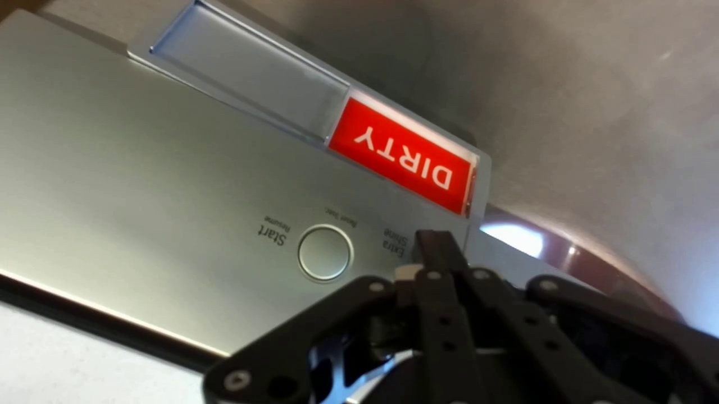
Can I get the width of the Start button at pixel <324, 253>?
[A] 22 mm [B] 34 mm [C] 85 mm [D] 54 mm
=> [A]
What is the direct line distance between the Start button at pixel <324, 253> and the dishwasher at pixel <168, 179>?
[A] 104 mm [B] 65 mm
=> [B]
